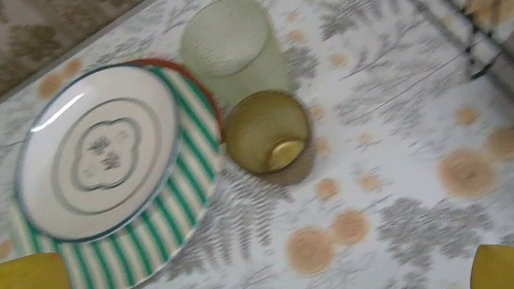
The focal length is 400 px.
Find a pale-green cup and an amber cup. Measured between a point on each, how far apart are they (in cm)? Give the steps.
Pale-green cup: at (230, 49), depth ≈ 38.2 cm
Amber cup: at (269, 132), depth ≈ 38.0 cm
Offset in the image plane ≈ 8.7 cm
Depth offset = 38.2 − 38.0 = 0.2 cm
Distance = √(offset in the image plane² + depth offset²) = √(8.7² + 0.2²) = 8.7 cm
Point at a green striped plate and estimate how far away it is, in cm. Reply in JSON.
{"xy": [163, 224], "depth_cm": 38.1}
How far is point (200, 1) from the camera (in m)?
0.51
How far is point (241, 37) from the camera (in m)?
0.37
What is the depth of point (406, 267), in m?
0.32
